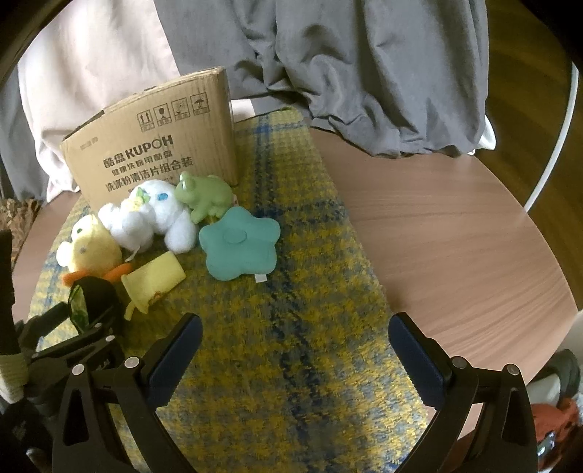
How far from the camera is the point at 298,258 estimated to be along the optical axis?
8.24 inches

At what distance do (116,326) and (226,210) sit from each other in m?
0.158

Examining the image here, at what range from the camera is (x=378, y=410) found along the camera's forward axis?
0.124 metres

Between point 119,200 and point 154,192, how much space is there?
0.354ft

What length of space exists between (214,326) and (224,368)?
0.037 m

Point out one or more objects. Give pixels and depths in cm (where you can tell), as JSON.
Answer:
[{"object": "white curved rail", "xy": [566, 121]}, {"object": "box", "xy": [152, 144], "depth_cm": 20.0}, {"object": "mat", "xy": [292, 290], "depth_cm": 18.9}, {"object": "round wooden table", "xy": [456, 236], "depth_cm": 23.1}]

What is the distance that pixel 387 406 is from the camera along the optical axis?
4.90 inches

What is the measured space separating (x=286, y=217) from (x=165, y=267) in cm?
13.5

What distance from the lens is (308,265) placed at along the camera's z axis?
0.668 feet

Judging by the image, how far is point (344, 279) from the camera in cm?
19.4

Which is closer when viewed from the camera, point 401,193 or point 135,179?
point 135,179

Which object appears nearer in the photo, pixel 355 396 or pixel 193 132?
pixel 355 396

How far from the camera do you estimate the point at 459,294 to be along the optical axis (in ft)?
0.598

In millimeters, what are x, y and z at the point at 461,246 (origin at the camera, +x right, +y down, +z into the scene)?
(206, -4, 221)

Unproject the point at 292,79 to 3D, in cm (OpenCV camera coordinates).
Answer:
(-0.3, -33.9, 35.2)

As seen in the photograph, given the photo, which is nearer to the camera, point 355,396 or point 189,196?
point 355,396

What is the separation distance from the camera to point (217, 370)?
147mm

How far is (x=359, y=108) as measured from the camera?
0.376 meters
